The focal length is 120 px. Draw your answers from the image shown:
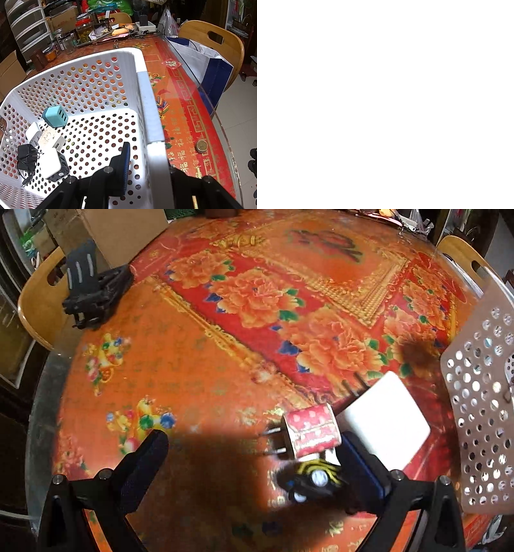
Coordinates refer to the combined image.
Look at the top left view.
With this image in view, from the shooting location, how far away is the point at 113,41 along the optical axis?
550mm

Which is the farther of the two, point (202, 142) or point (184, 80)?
point (184, 80)

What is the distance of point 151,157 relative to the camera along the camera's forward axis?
2.48 inches

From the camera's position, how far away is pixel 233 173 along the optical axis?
122mm

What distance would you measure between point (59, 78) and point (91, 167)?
0.523 ft

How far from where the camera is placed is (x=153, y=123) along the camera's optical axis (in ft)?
0.242

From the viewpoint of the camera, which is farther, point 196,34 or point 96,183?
point 196,34

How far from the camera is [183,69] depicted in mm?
320

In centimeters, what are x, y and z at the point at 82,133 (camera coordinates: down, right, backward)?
(5.3, -8.8, -21.4)

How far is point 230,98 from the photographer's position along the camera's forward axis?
3.700ft

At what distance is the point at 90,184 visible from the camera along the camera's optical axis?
63 millimetres

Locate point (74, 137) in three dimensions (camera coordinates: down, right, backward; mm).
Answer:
(61, -105, -216)

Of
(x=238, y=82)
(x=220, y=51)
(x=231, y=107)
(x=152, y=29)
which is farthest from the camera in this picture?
(x=238, y=82)

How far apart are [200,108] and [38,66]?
76.2 centimetres

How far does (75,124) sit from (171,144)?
0.604 ft

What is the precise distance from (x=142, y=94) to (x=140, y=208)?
143 millimetres

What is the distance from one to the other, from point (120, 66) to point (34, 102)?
21.3 centimetres

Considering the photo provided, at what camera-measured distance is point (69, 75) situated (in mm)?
188

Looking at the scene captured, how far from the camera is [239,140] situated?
79.2 cm

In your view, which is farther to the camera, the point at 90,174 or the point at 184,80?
the point at 184,80

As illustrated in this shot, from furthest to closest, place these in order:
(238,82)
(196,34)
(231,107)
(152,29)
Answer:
(238,82)
(231,107)
(152,29)
(196,34)

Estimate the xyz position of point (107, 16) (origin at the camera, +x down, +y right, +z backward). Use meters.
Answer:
(-0.751, -0.197, -0.848)

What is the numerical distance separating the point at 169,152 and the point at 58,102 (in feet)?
0.754
